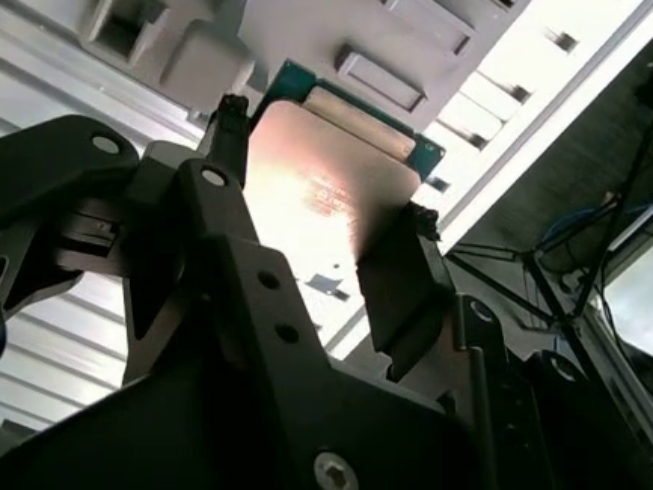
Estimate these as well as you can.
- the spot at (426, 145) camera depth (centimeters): 14.3
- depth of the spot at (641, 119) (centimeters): 134.7
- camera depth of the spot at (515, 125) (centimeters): 40.6
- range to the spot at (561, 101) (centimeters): 40.0
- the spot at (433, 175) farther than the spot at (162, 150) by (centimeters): 30.9
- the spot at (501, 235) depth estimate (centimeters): 151.3
